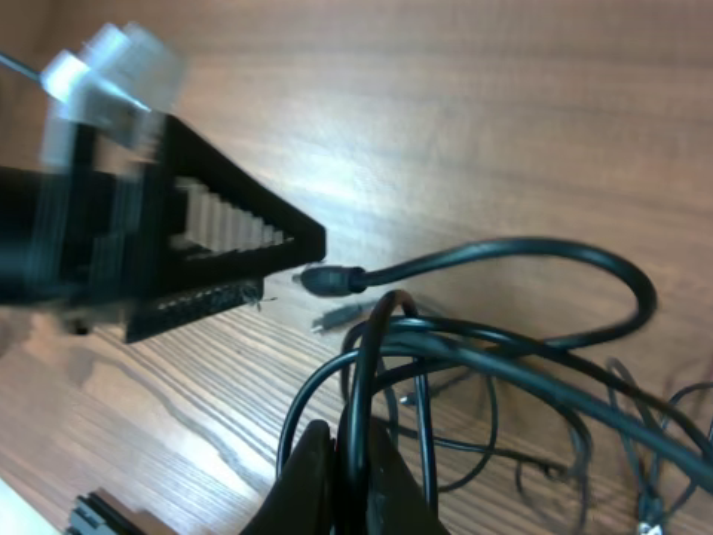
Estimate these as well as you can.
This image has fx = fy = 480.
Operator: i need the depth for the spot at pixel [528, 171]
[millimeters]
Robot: 361
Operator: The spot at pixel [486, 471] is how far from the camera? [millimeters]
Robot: 338
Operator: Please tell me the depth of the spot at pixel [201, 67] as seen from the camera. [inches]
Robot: 21
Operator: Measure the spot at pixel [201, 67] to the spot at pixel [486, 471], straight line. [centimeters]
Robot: 48
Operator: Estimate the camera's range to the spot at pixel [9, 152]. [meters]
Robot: 0.64
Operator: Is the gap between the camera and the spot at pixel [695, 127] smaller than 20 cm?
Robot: no
